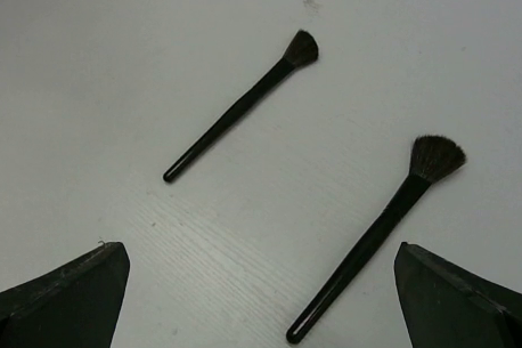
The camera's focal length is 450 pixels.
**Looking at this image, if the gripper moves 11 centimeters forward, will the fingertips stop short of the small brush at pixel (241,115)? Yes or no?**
Yes.

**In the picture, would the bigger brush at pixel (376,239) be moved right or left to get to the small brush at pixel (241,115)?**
Left.

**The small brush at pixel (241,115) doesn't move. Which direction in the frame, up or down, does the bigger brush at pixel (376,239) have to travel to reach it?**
Up.

